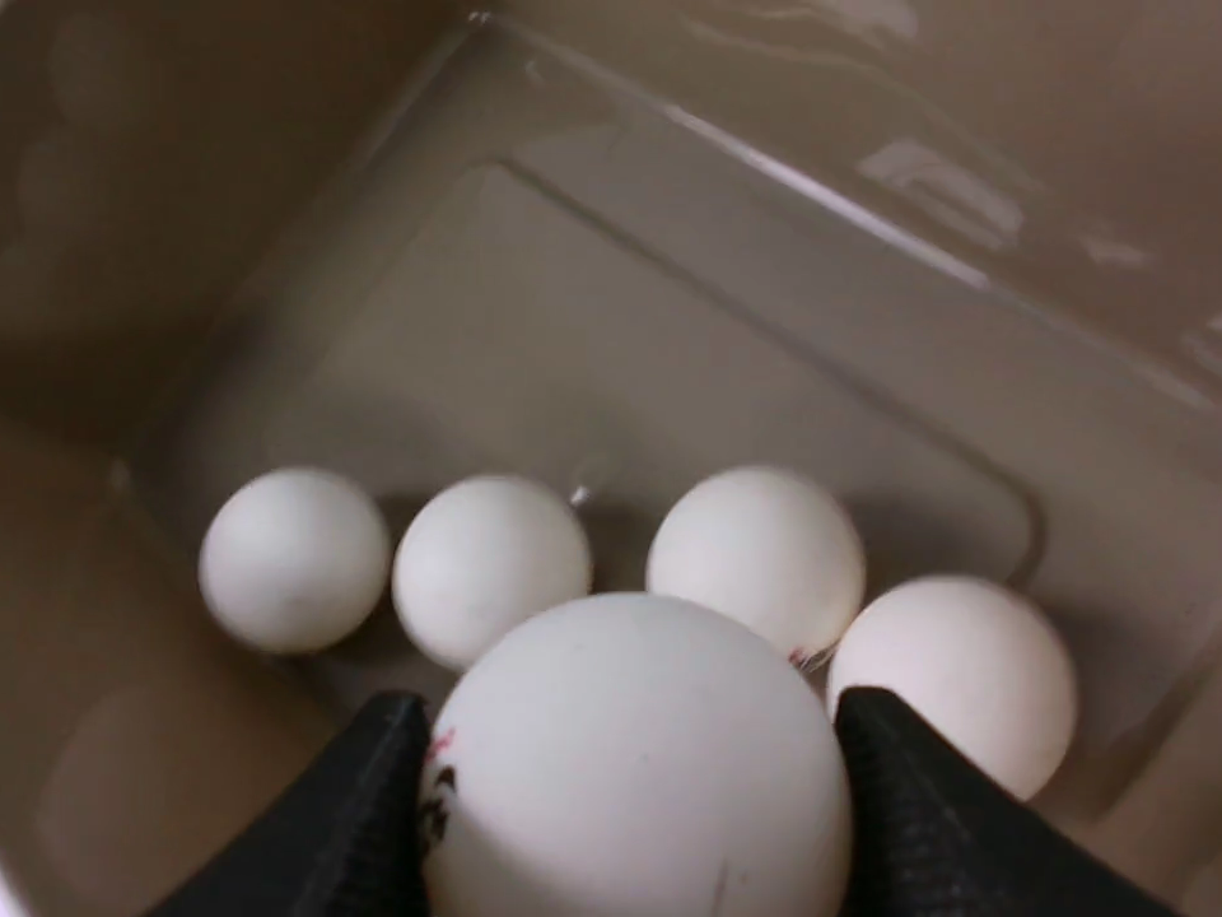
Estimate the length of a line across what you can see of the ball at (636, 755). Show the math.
Physical span ≈ 3.7 cm
Opposite edges: (432, 755), (839, 755)
Apparent span = 839 − 432 = 407 px
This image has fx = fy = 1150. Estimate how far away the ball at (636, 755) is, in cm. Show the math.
Distance = focal length × physical span / apparent span = 1150 × 3.7 / 407 = 10.5 cm
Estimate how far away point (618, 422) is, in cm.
29.0
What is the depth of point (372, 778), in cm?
9.7
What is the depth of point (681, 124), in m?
0.313
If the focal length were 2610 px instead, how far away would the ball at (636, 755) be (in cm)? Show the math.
Distance = focal length × physical span / apparent span = 2610 × 3.7 / 407 = 23.7 cm
